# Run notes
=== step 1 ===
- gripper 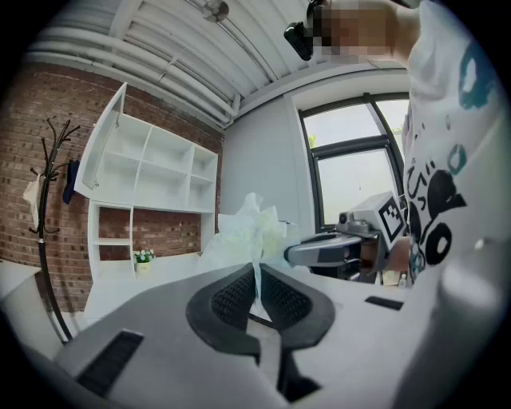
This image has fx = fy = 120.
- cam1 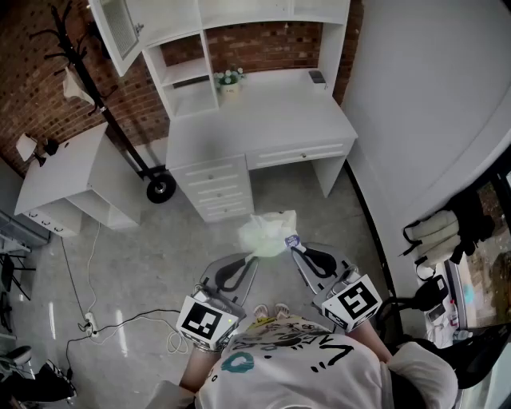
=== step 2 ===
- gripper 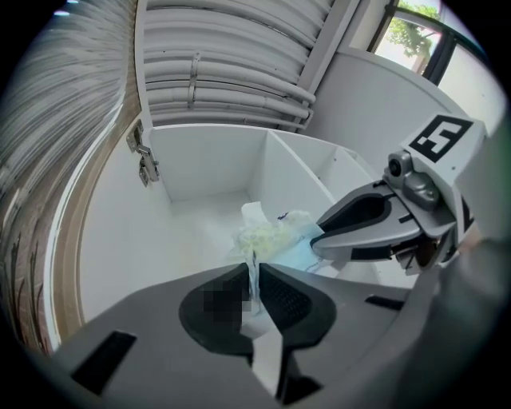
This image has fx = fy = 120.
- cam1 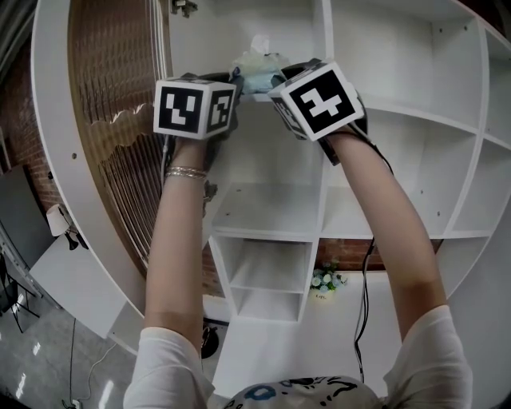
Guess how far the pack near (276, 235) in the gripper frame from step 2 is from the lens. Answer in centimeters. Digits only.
12.5
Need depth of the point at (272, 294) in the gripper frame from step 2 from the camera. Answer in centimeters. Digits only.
8.5
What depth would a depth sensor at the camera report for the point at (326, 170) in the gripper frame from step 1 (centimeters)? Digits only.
117.3
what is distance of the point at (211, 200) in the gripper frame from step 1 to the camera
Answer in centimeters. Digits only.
119.2
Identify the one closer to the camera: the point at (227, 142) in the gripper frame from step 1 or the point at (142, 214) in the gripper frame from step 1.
point at (142, 214) in the gripper frame from step 1
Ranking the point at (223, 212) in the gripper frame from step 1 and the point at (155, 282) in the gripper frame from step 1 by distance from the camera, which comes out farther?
point at (223, 212) in the gripper frame from step 1
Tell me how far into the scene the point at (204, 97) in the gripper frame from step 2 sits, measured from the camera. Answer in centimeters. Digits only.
55.7
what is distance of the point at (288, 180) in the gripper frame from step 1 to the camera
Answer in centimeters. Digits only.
109.6
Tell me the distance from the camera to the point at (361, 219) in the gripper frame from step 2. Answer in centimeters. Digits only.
11.9
